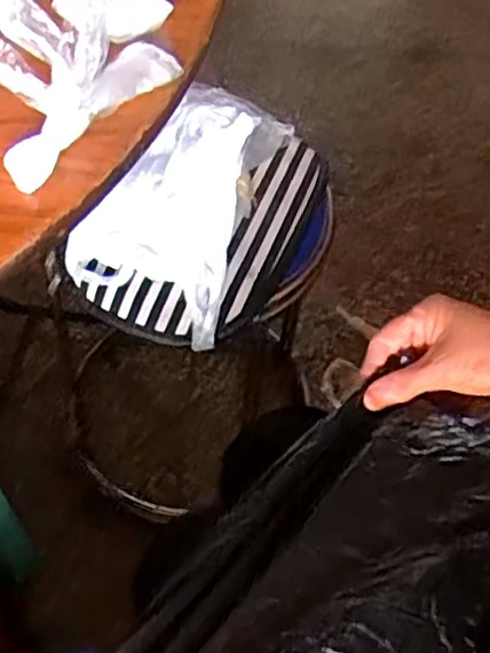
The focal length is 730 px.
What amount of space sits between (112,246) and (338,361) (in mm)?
580

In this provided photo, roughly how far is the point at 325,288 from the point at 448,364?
2.567 ft

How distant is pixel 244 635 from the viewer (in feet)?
1.343

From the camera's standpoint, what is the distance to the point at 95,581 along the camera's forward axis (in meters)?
1.044

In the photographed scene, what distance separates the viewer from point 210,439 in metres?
1.155

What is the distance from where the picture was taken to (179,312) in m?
0.678

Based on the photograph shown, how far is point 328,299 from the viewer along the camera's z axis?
1.272m

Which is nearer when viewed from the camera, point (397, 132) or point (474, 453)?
point (474, 453)

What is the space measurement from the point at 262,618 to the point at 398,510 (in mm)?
105

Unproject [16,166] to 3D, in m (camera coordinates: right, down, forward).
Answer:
(-0.112, -0.078, 0.350)

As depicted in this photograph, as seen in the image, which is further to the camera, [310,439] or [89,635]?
[89,635]

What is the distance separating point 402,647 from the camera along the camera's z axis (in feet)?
1.359

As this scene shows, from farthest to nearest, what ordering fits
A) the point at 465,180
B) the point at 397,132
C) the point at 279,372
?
the point at 397,132, the point at 465,180, the point at 279,372

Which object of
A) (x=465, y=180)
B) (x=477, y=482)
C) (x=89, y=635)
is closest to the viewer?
(x=477, y=482)

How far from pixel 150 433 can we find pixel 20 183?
82.6 cm

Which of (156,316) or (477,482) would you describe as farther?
(156,316)

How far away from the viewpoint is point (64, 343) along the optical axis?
1.141 meters

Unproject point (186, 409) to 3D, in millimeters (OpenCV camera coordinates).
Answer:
(-94, 132, 1165)

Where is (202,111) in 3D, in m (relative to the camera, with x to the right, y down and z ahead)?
(-0.041, -0.202, 0.684)

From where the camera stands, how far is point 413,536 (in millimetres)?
445

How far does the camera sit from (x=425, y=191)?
4.564ft

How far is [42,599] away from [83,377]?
32.7cm

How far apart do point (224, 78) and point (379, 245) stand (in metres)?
0.527
